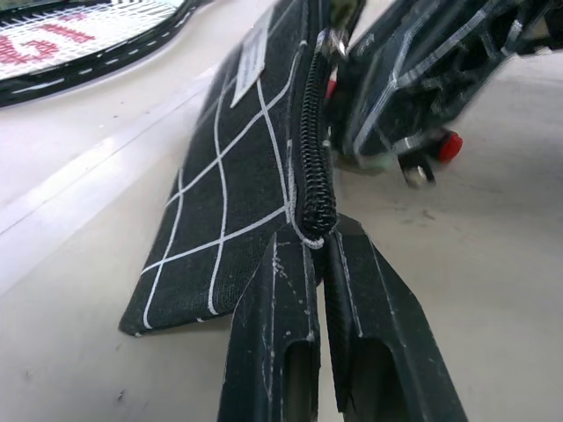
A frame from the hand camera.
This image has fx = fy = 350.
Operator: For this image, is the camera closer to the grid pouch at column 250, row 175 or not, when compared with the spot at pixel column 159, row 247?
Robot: yes
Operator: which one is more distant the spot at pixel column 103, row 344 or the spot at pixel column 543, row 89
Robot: spot at pixel column 543, row 89
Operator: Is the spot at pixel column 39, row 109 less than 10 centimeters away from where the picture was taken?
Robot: no
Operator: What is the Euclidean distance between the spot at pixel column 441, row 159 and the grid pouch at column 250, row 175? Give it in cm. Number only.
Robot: 13.3
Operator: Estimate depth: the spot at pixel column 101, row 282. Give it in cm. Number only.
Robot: 16.0
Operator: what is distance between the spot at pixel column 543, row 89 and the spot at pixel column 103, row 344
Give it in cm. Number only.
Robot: 35.0
